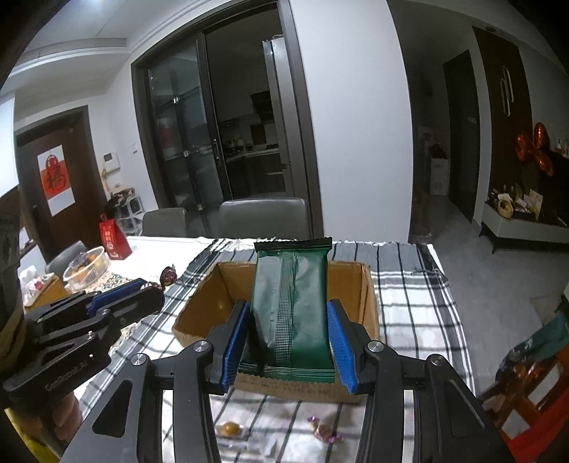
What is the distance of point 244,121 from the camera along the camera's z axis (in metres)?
3.373

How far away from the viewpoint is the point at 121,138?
5.145 feet

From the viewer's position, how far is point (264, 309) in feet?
0.400

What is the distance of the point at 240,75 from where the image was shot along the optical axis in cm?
275.9

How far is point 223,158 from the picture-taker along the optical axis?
5.055 ft

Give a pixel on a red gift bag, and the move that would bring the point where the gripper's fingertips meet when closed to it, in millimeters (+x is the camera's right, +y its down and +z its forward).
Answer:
(113,238), offset (-751, -64, 600)

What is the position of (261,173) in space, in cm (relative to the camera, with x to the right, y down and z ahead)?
(-42.5, -117.9, 347.2)

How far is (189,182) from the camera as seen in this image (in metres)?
1.762

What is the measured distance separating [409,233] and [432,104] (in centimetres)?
261.4

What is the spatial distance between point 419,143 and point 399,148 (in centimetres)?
237.7

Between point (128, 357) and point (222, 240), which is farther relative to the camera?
point (222, 240)

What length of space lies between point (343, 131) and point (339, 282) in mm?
1103

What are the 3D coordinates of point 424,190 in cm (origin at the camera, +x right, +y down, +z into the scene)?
(211.6, -85.2, 283.8)

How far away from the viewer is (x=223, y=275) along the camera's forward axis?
0.346m

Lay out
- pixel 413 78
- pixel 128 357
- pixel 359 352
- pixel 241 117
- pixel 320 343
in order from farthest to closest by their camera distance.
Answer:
pixel 241 117 → pixel 413 78 → pixel 128 357 → pixel 320 343 → pixel 359 352

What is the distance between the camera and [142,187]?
1810 mm

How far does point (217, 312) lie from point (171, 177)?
191.4 centimetres

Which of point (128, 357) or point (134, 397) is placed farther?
point (128, 357)

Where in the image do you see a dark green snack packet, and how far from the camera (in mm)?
[290,303], 121 mm

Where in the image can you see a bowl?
[88,269]
